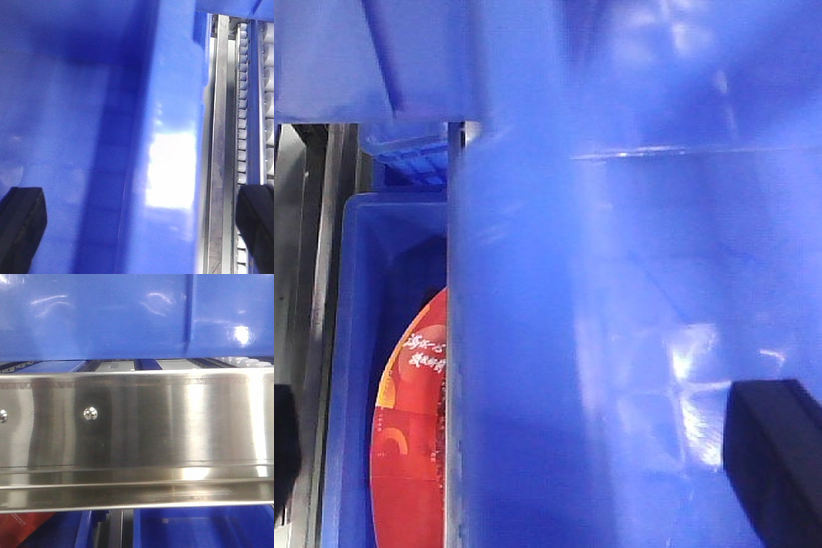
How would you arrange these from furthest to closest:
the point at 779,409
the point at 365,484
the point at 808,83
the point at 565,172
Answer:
the point at 365,484 > the point at 808,83 > the point at 565,172 > the point at 779,409

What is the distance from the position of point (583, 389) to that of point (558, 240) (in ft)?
0.097

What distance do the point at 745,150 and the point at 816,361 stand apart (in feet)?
0.348

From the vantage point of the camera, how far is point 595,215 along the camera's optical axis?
29.9cm

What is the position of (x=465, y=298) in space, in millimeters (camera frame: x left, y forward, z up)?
(16, 122, -5)

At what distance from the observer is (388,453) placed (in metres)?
0.679

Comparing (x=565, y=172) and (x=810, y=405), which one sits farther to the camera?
(x=565, y=172)

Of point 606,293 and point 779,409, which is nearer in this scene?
point 779,409

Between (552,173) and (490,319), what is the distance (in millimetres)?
35

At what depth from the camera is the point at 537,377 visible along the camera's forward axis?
11.2 cm

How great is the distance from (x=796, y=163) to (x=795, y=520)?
0.258 meters

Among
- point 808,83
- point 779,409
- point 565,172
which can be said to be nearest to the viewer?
point 779,409

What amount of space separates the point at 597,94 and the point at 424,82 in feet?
0.274

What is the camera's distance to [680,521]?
10.26 inches

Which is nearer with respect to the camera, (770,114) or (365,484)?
(770,114)

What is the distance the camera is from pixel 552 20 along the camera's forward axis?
0.500ft

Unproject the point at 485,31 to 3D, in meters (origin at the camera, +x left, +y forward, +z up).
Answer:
(0.016, 0.150, 0.060)

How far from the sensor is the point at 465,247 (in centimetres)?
12.4

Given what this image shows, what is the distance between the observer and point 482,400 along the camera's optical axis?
11.2cm

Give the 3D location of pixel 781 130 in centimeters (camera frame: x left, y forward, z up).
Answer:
(-11.2, 30.4, 7.0)

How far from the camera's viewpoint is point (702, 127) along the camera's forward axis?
294 mm

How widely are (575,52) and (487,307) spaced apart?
6.42 inches

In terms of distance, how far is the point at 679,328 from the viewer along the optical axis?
0.283m
